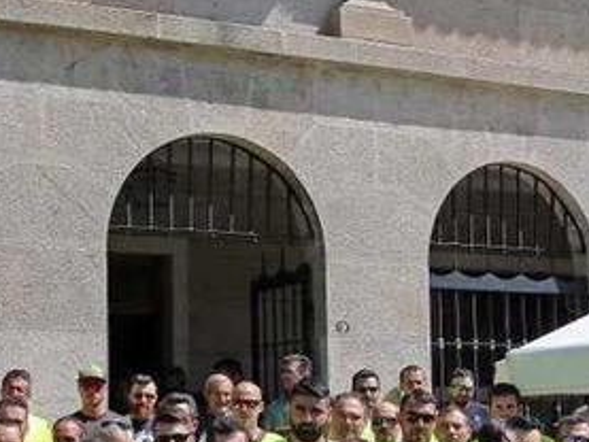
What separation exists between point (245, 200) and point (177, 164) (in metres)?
0.64

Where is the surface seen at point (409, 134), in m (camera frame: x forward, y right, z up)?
(11.99, 0.89, 0.67)

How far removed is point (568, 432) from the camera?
7.44 m

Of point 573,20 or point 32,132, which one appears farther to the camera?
point 573,20

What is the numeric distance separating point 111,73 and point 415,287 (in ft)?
9.71

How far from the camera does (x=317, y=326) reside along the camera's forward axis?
450 inches

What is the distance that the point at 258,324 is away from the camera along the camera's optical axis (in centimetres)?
1278

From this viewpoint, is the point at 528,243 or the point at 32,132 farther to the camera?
the point at 528,243

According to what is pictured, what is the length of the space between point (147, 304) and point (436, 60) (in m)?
4.86

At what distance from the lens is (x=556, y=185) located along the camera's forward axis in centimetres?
1288

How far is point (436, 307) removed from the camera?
12311 mm

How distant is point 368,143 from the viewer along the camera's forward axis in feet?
38.7

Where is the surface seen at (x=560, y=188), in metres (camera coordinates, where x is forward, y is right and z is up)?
(12.88, 2.21, 0.27)

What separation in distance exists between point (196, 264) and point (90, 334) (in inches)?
205

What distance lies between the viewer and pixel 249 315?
15053 mm

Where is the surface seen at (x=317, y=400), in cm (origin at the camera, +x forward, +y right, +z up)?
(713, 11, -85)

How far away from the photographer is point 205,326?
15394mm

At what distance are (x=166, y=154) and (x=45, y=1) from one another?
1750 millimetres

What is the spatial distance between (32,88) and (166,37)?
3.51 feet

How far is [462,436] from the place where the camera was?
27.6 ft
